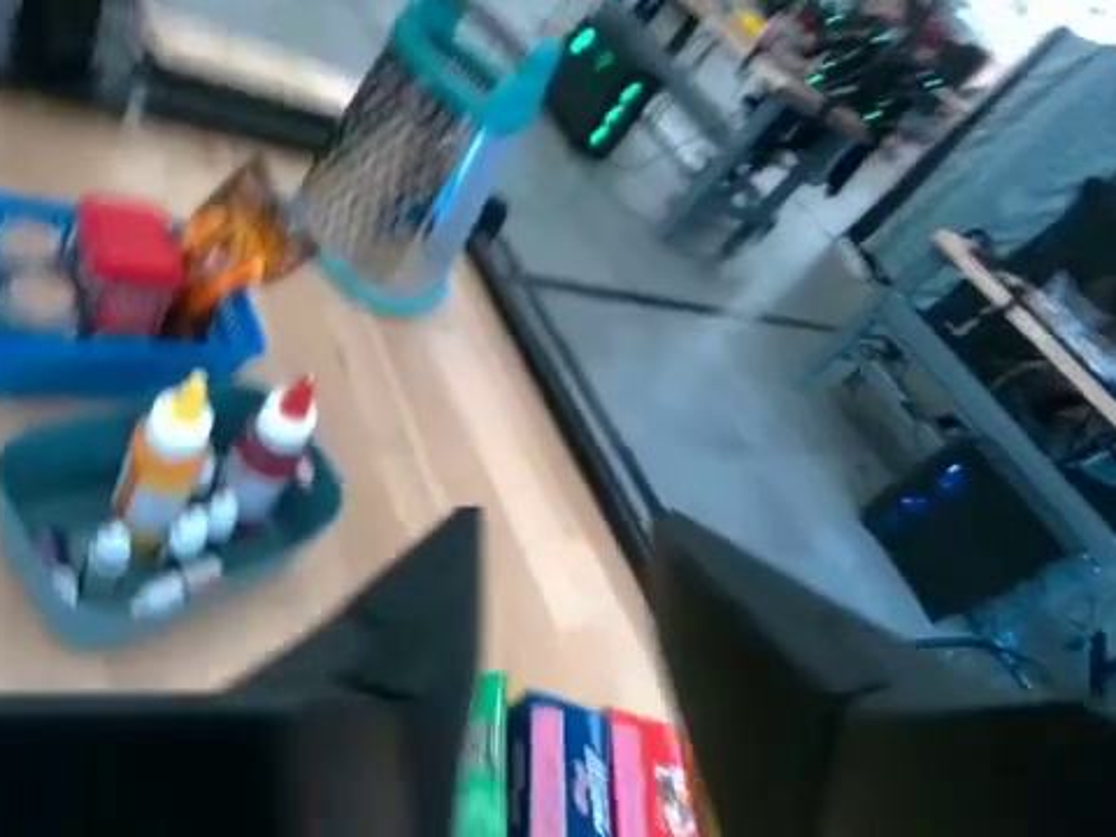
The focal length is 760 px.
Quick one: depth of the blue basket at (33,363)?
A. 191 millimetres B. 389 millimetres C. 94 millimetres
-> B.
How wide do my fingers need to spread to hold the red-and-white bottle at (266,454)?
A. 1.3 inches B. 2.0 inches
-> A.
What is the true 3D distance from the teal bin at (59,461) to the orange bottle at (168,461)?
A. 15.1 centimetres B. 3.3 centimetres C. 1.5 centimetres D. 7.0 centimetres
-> D.
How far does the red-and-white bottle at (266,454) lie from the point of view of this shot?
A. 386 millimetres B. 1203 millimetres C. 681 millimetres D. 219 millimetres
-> A.
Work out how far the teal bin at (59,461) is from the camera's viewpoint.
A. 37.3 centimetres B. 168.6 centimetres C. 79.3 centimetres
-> A.
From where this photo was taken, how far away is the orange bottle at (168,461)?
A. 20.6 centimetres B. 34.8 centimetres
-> B.
